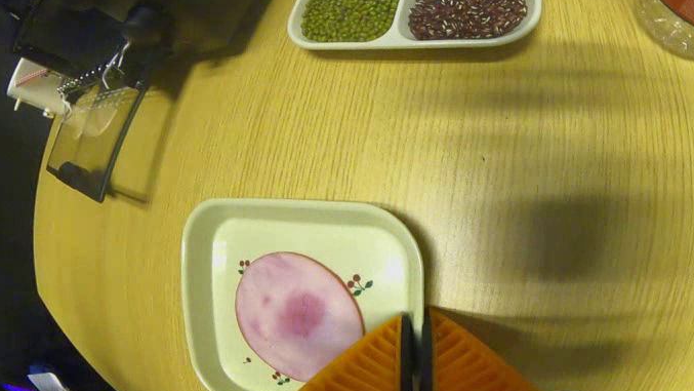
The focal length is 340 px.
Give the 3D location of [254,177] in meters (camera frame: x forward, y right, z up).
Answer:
(0.203, -0.059, 0.013)

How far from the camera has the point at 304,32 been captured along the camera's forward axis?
19.4cm

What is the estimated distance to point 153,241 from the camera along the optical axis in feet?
0.820

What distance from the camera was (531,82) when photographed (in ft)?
0.457

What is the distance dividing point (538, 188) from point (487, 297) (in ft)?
0.206

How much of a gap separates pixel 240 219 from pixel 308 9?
0.166 meters

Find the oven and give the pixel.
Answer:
(79, 28)

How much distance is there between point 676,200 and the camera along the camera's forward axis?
9.7 cm

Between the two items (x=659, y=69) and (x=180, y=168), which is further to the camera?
(x=180, y=168)

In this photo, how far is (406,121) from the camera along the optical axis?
16.6 cm

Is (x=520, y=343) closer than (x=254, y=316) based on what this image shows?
Yes

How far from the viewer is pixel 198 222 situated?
19.7 centimetres

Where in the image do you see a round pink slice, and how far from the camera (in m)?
[296, 312], 0.172 m

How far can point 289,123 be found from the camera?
198mm

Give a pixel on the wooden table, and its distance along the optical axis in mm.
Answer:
(622, 146), 115 mm

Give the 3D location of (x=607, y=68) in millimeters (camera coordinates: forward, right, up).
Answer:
(120, 134, 78)

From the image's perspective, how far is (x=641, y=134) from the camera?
0.360 feet

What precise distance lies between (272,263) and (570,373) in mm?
173

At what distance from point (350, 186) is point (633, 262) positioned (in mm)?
150

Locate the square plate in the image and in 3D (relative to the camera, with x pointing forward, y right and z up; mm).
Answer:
(207, 238), at (204, -94, -32)
